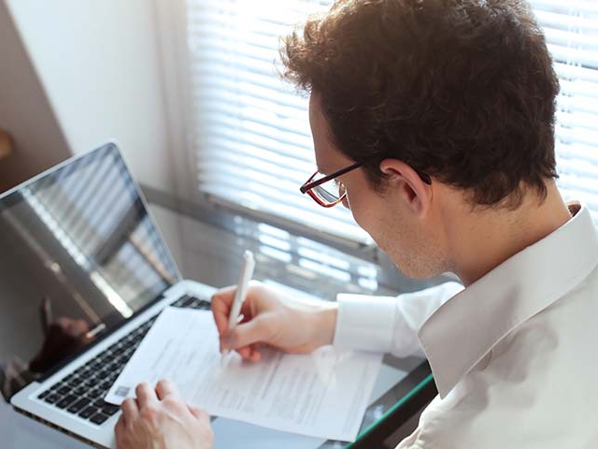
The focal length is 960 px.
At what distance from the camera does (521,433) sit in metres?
0.99

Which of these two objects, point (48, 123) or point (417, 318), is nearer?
point (417, 318)

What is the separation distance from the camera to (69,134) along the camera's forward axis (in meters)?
1.84

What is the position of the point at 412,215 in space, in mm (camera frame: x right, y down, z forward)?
(134, -10, 1128)

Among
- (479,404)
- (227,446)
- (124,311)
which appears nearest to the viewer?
(479,404)

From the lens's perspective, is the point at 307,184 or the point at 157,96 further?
the point at 157,96

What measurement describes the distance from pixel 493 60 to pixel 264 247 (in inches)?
31.8

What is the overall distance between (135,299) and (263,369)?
304 millimetres

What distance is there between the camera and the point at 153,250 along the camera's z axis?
1.68 m

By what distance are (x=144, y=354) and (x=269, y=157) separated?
582 mm

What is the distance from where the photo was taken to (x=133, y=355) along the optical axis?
4.92 feet

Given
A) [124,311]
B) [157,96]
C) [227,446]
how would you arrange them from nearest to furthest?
[227,446], [124,311], [157,96]

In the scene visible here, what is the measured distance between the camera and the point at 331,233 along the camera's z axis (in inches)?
70.1

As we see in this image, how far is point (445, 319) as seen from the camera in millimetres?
1177

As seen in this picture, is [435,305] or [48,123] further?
[48,123]

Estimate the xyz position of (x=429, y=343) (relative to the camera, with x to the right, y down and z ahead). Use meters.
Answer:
(0.16, 0.15, 1.20)

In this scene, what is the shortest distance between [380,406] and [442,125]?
49 cm

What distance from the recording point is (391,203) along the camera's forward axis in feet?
3.74

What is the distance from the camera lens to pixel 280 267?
5.64ft

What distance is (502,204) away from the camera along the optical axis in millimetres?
1092

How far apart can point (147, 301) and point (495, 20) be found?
0.84 meters

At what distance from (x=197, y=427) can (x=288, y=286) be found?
44cm

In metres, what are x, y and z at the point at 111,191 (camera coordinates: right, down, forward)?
(-0.32, -0.06, 1.65)
